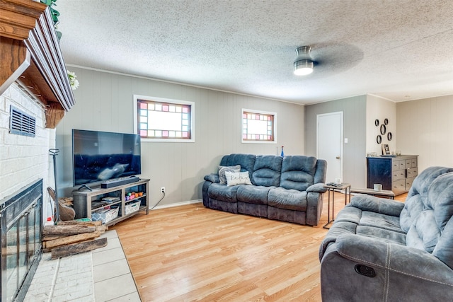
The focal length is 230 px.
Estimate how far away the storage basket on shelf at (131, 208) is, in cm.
350.4
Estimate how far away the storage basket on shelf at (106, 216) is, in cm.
301.8
